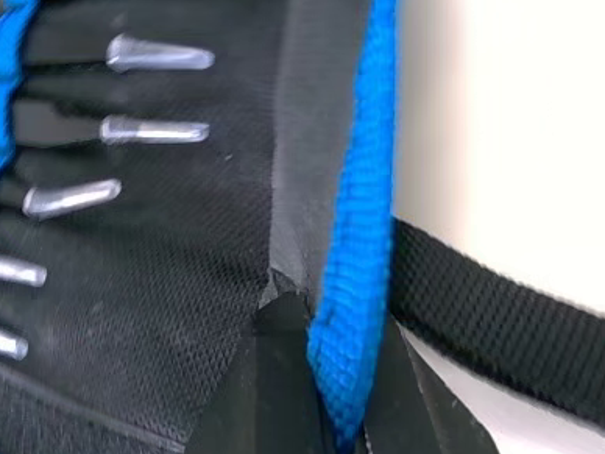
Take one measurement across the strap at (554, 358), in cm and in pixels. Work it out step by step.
Actual span: about 1.4 cm
Endpoints: (537, 398), (576, 308)
Span in pixels = sqrt((576 - 537)^2 + (398 - 308)^2) = 98 px
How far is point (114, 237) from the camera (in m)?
0.122
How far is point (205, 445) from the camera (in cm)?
6.3
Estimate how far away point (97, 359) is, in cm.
11.5
